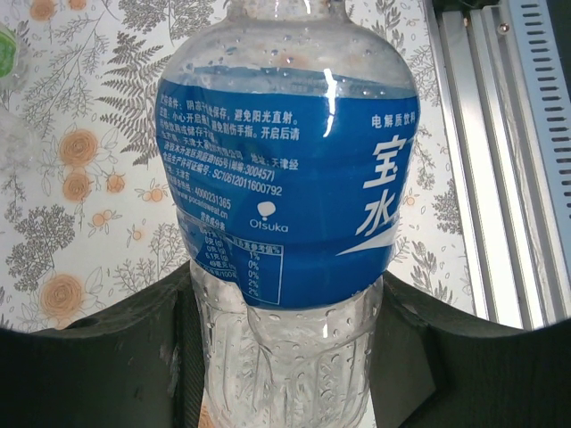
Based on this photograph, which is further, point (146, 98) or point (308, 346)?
point (146, 98)

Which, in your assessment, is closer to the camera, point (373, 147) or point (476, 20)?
point (373, 147)

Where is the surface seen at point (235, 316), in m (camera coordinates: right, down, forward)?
(-0.012, 0.026, 0.090)

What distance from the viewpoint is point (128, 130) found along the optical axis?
1.166ft

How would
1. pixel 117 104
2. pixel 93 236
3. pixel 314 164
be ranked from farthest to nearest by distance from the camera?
pixel 117 104 > pixel 93 236 > pixel 314 164

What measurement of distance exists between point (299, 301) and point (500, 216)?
32.5cm

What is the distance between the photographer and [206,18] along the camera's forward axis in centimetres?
38.0

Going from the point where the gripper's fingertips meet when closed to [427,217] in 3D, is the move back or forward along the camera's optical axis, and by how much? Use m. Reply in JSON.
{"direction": "forward", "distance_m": 0.181}

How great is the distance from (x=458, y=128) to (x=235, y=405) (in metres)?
0.342

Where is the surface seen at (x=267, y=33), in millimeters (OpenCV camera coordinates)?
(-3, -35, 66)

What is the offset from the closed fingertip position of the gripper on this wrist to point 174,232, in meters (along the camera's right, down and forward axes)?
(-0.104, -0.002, 0.184)

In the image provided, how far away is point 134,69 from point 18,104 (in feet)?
0.416

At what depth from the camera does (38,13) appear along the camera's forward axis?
0.386 m

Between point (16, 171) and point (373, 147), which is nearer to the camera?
point (373, 147)

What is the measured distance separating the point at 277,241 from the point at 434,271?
0.291 m

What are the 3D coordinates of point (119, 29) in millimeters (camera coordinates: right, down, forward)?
(-179, -203, 379)

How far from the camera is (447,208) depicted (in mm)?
332

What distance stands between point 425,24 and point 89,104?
1.201 feet

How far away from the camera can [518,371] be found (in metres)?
0.044

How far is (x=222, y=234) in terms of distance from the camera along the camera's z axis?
7.6 centimetres

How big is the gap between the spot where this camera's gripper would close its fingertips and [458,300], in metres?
0.236

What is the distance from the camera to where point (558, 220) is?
327 millimetres

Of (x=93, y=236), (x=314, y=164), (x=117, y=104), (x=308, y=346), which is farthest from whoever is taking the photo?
(x=117, y=104)

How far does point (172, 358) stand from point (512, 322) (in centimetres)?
32.8

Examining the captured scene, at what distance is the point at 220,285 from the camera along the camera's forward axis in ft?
0.288

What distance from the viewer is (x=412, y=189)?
33.6 cm

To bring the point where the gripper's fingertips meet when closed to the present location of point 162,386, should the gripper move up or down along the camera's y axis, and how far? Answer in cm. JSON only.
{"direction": "down", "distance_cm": 2.2}
